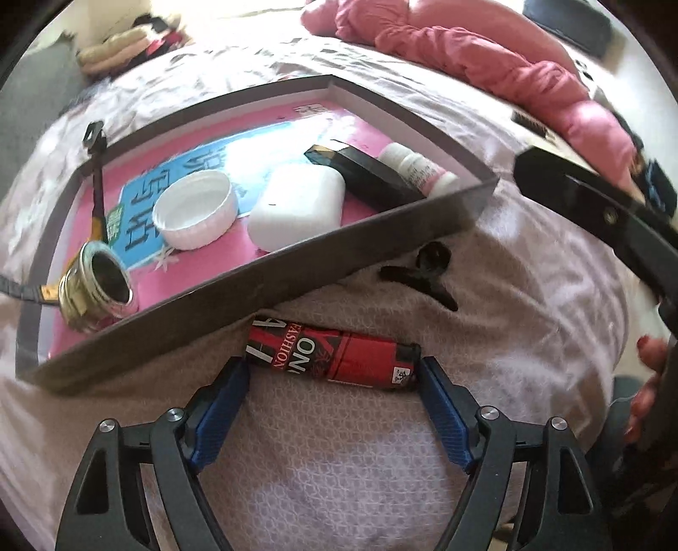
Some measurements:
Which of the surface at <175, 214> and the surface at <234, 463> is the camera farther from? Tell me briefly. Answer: Looks like the surface at <175, 214>.
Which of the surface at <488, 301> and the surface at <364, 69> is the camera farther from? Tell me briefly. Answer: Looks like the surface at <364, 69>.
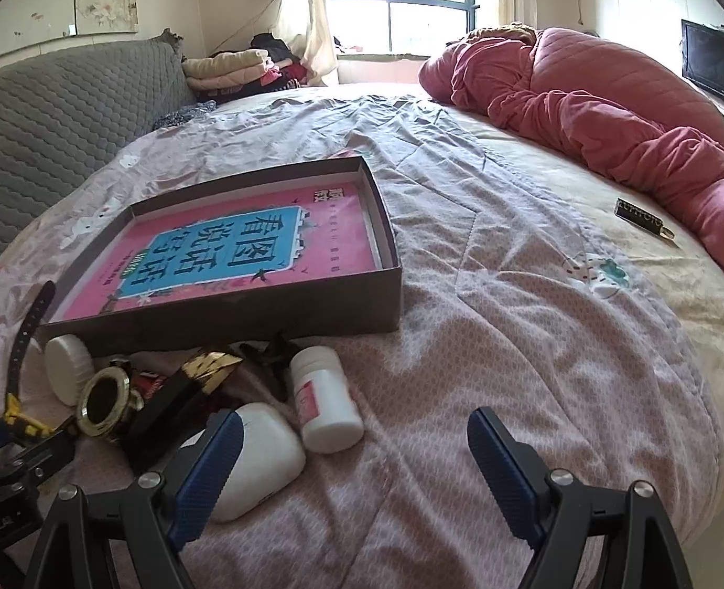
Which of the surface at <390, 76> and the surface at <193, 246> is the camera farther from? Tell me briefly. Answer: Looks like the surface at <390, 76>.
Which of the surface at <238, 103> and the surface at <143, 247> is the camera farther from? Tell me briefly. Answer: Looks like the surface at <238, 103>.
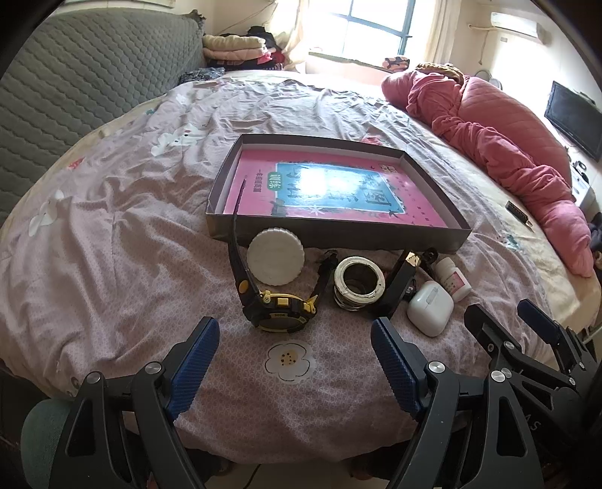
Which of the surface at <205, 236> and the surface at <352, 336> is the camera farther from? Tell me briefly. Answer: Looks like the surface at <205, 236>.
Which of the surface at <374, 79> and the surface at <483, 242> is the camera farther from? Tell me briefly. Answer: Looks like the surface at <374, 79>.
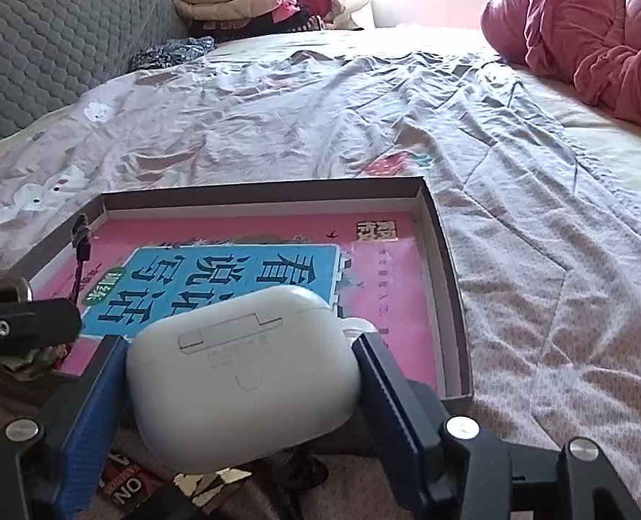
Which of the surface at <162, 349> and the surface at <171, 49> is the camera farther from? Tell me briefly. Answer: Looks like the surface at <171, 49>.
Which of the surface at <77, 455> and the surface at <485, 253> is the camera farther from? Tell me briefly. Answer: Looks like the surface at <485, 253>.
